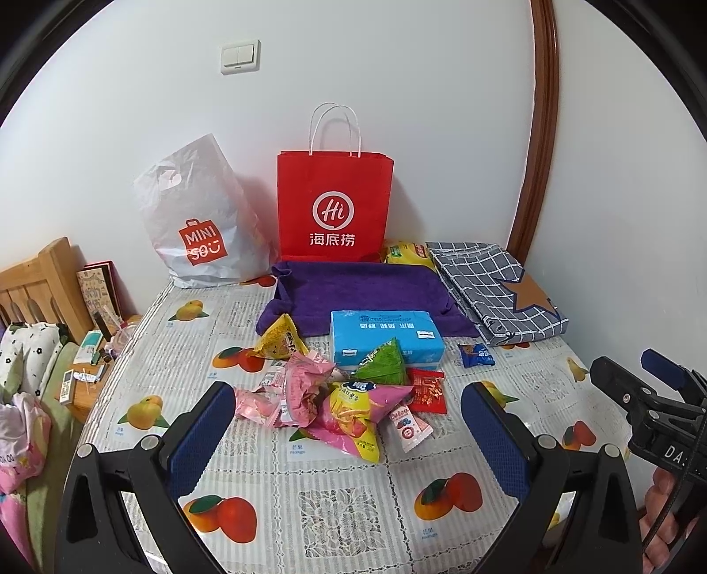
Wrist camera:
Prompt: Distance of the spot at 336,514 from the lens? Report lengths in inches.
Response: 8.4 inches, roughly.

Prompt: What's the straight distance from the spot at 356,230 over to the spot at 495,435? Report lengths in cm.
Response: About 52.4 centimetres.

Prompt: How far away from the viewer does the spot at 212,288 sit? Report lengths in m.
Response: Estimated at 0.538 metres.

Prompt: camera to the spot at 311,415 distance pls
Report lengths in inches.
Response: I'd estimate 10.7 inches.

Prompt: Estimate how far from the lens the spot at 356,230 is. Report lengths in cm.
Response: Approximately 55.7 centimetres.

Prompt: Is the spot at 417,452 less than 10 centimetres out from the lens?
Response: no

